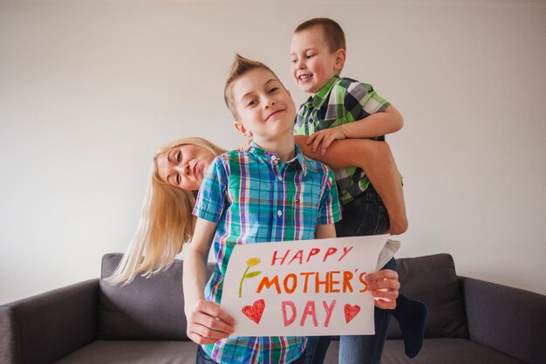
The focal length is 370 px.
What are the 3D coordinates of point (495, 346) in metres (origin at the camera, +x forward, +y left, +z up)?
(1.73, -1.05, -0.78)

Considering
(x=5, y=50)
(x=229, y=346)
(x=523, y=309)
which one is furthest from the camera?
(x=5, y=50)

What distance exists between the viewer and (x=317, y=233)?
0.81 m

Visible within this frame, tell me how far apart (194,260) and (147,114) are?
176 centimetres

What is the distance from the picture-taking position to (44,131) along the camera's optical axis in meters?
2.28

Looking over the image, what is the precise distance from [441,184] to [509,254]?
60cm

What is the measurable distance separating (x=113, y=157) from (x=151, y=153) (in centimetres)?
23

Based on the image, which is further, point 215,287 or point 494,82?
point 494,82

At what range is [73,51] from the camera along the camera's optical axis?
7.58 ft

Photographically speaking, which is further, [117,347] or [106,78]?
[106,78]

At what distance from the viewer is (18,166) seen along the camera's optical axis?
2.26 metres

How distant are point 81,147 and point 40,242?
2.05 feet

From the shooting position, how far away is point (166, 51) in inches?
90.7

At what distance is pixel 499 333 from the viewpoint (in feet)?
5.61

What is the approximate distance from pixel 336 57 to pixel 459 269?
178 cm

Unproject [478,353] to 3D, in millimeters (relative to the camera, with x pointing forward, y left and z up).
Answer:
(1659, -930, -774)

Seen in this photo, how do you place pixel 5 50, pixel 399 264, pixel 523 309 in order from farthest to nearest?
pixel 5 50
pixel 399 264
pixel 523 309

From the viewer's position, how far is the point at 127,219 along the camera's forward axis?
7.25 ft

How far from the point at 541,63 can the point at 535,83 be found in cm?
14

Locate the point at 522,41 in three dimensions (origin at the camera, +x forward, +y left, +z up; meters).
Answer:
(2.36, -1.61, 0.90)

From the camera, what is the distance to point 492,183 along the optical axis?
2275 mm

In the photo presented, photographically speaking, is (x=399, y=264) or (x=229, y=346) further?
(x=399, y=264)

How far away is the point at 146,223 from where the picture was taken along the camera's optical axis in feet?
3.63
